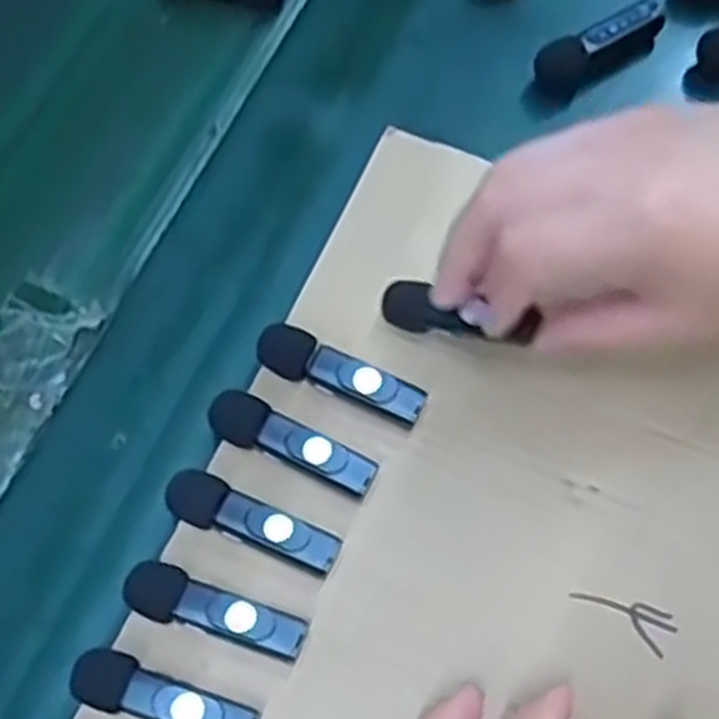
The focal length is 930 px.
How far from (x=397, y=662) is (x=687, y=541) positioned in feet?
0.384

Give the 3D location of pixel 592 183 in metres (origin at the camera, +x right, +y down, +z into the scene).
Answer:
(0.073, -0.054, 0.294)

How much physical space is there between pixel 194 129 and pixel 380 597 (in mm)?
233

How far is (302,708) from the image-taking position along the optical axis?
0.307 metres

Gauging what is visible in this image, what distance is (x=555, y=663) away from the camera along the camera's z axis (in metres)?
0.317

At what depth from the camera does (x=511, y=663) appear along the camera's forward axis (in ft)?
1.041

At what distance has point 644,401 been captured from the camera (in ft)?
1.173

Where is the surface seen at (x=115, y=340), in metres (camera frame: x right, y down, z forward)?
(-0.098, -0.007, 0.382)

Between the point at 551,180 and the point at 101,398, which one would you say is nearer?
the point at 551,180

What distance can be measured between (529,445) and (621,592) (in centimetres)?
6.5

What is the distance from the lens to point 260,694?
0.308 m

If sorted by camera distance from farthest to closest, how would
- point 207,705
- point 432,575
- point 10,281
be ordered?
point 10,281
point 432,575
point 207,705

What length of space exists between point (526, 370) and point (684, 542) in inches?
3.53

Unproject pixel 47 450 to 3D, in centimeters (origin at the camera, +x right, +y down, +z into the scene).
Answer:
(-12.1, 3.7, 36.4)

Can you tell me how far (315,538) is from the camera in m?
0.327

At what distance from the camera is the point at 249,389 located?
1.157 ft

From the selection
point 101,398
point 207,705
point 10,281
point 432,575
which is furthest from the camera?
point 10,281

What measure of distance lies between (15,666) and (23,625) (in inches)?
0.58

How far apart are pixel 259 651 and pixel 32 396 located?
5.68 inches

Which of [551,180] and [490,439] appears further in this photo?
[490,439]

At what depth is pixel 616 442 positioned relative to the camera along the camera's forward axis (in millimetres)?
353

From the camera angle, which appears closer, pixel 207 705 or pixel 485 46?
pixel 207 705

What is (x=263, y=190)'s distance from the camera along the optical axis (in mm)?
403
